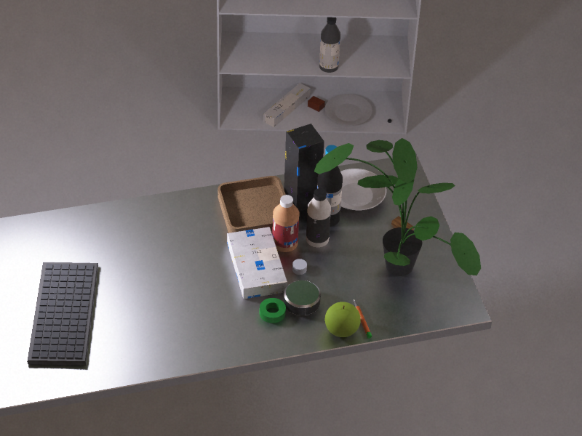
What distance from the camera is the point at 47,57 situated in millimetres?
5315

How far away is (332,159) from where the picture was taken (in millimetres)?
3318

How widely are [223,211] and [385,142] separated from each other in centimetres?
47.4

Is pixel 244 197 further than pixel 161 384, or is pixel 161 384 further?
pixel 244 197

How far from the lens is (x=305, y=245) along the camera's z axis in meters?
3.635

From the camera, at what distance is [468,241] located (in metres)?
3.392

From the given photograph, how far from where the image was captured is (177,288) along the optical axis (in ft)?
11.571

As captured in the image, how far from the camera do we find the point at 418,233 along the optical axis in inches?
135.65

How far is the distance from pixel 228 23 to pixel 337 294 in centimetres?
174.2

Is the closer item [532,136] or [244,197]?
[244,197]

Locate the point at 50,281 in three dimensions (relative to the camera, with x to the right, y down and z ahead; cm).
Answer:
(-56.0, 14.8, 351.1)

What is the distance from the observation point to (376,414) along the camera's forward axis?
426.0 centimetres

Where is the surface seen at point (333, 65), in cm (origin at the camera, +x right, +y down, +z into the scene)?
(13.8, -49.5, 489.8)

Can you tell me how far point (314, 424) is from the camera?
4231 mm

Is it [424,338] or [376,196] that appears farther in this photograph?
[376,196]

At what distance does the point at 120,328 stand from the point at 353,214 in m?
0.663

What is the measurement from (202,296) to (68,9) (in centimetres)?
229.5
